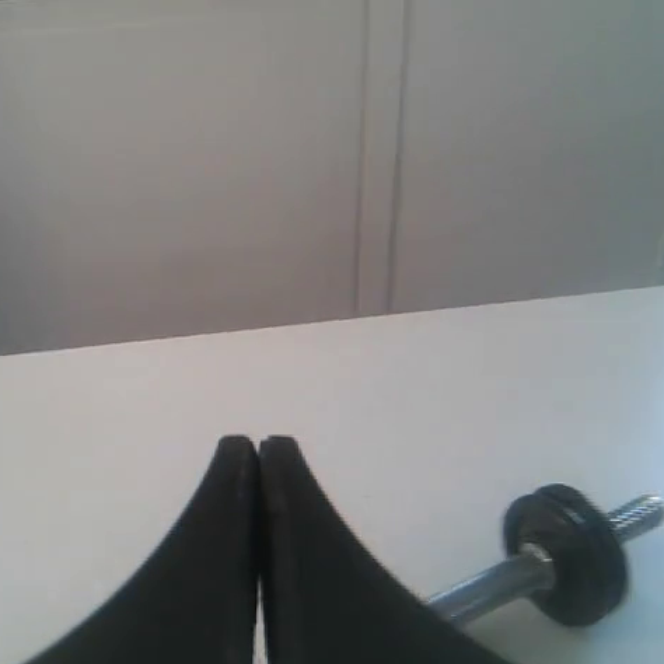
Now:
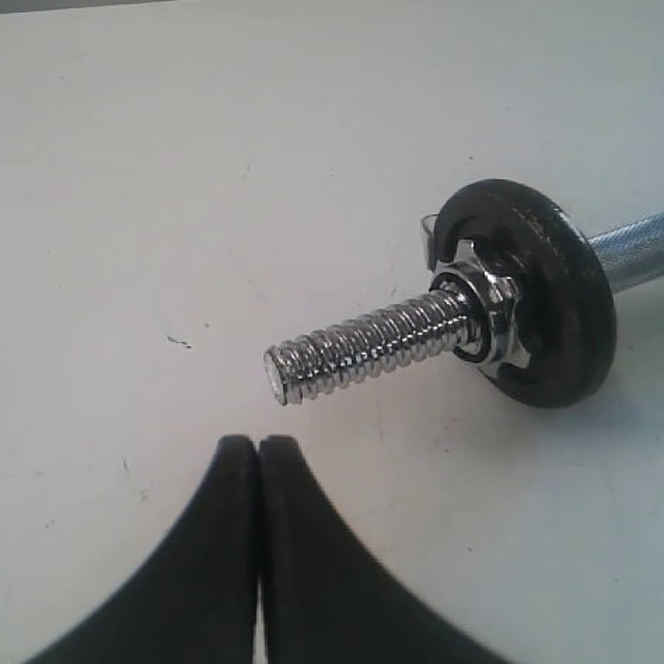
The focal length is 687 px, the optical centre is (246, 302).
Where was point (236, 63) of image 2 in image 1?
[206, 406]
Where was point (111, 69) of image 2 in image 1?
[113, 413]
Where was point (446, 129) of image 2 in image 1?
[356, 472]
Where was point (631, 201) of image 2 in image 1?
[477, 541]
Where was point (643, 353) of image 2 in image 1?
out of view
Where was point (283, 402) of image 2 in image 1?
out of view
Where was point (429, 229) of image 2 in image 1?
hidden
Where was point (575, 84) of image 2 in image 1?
[445, 427]
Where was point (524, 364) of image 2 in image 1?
out of view
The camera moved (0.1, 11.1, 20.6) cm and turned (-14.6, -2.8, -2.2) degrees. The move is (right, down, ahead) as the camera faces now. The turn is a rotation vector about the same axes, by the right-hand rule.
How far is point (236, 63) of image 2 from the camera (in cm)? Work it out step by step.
In image 1: (206, 406)
Lens distortion: small
With the camera's turn undone = (206, 406) rotated by (14.6, 2.8, 2.2) degrees = (239, 229)
Disparity in y = 229 - 63 = 166 px
Pixels from centre = 229 - 302 = -73 px
Depth = (focal length * move down - pixels from centre * move ahead) / disparity = (687 * 11.1 - (-73) * 20.6) / 166 = (7625.7 - (-1503.8)) / 166 = 9129.5 / 166 = 55.0 cm
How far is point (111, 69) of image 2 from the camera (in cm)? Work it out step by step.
In image 1: (113, 413)
Lens distortion: small
With the camera's turn undone = (113, 413) rotated by (14.6, 2.8, 2.2) degrees = (148, 232)
Disparity in y = 232 - 69 = 163 px
Pixels from centre = 232 - 302 = -70 px
Depth = (focal length * move down - pixels from centre * move ahead) / disparity = (687 * 11.1 - (-70) * 20.6) / 163 = (7625.7 - (-1442)) / 163 = 9067.7 / 163 = 55.6 cm
